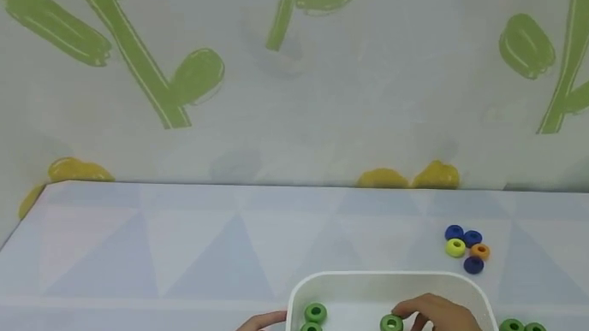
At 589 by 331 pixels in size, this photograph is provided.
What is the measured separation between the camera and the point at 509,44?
1.722 feet

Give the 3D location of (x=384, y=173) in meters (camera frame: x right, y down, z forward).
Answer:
(0.158, 0.015, 0.695)

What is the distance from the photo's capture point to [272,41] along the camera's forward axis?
1.824 ft

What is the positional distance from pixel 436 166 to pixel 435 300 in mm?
331

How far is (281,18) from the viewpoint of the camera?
0.535 meters

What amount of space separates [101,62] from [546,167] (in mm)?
715

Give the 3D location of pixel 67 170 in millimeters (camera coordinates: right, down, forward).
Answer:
(-365, 14, 718)

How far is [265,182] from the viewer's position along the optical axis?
28.10 inches

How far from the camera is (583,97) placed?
0.577 meters

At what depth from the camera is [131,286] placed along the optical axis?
21.87 inches

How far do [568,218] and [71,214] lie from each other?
0.804 metres

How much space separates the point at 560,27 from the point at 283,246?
50.3 cm

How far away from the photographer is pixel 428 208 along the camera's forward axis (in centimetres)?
65.0

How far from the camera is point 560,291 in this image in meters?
0.507

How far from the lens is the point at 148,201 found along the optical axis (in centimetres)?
68.2

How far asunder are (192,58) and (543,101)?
1.680ft

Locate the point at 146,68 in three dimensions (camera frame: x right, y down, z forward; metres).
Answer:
(-0.193, -0.140, 0.592)

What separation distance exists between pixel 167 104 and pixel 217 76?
0.093 meters
